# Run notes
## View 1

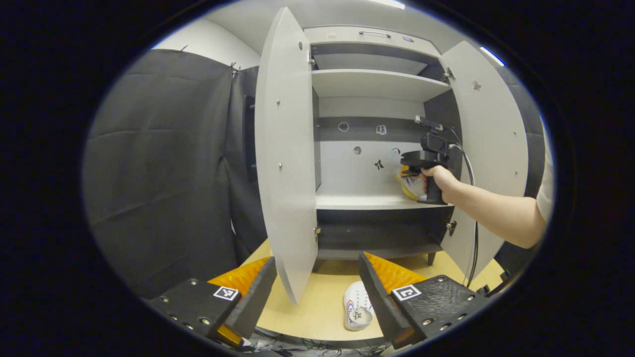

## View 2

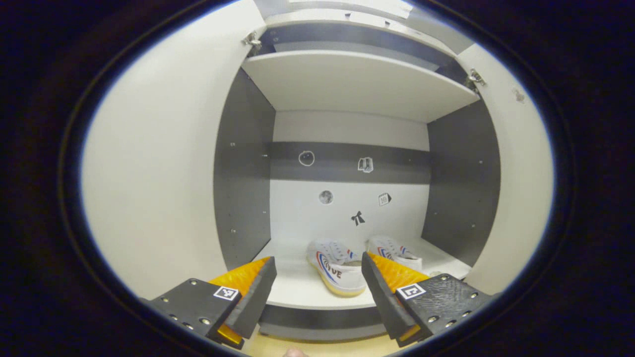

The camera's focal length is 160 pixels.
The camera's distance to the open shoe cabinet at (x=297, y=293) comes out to 20.1 centimetres.
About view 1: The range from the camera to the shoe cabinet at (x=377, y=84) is 43.3 centimetres.
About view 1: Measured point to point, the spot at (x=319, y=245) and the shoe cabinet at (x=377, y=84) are 67.7 centimetres apart.
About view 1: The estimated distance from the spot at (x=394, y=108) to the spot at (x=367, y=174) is 34.8 centimetres.
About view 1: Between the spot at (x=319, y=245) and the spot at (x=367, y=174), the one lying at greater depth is the spot at (x=367, y=174).
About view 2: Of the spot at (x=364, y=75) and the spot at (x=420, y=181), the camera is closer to the spot at (x=364, y=75).
